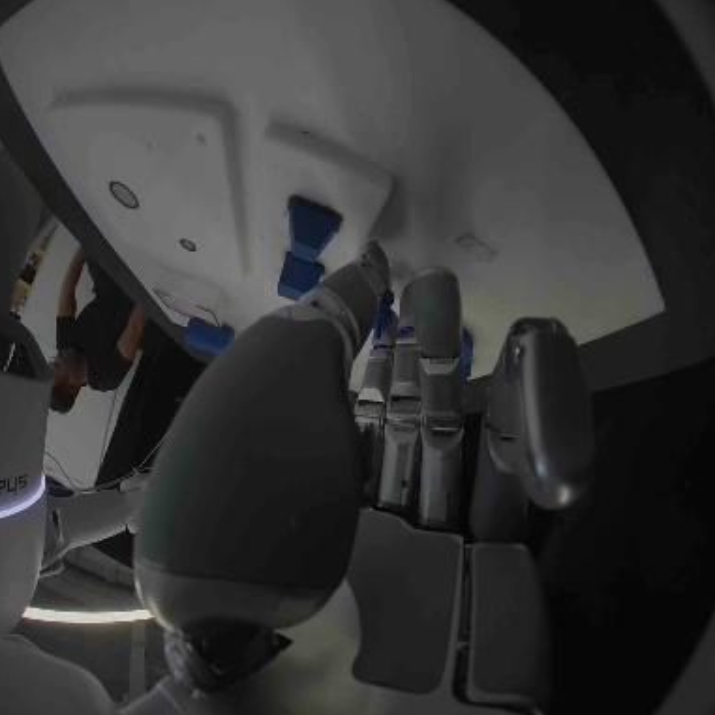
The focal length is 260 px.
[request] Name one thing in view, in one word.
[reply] Hand
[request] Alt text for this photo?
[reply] A grey robotic hand reaches toward blue blocks on a white surface, with a person in dark clothing in the background.
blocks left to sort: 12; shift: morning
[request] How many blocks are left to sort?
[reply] 12 blocks
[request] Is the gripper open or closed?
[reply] The robotic hand looks partly open, with its fingers extended.
[request] Looking at this photo, is the spot at pixel (205,340) or the spot at pixel (134,237) farther from where the picture was taken?
[reply] The spot at pixel (205,340) is farther.
[request] What distance is the point seen at (231,85) from the camera at?
[reply] About 5.9 cm.
